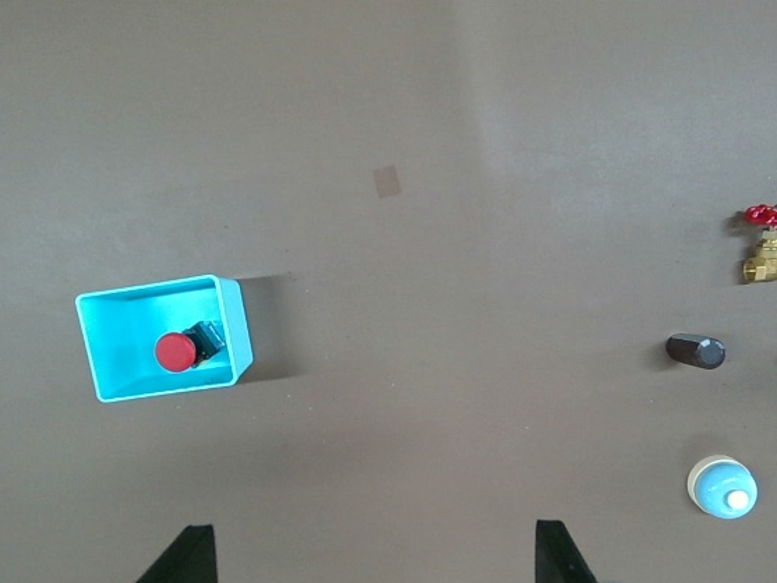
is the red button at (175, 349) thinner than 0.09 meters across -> Yes.
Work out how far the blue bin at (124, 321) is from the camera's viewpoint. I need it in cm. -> 57.9 centimeters.
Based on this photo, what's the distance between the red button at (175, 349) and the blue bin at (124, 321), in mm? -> 113 millimeters.
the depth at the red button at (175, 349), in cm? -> 51.0 centimeters.
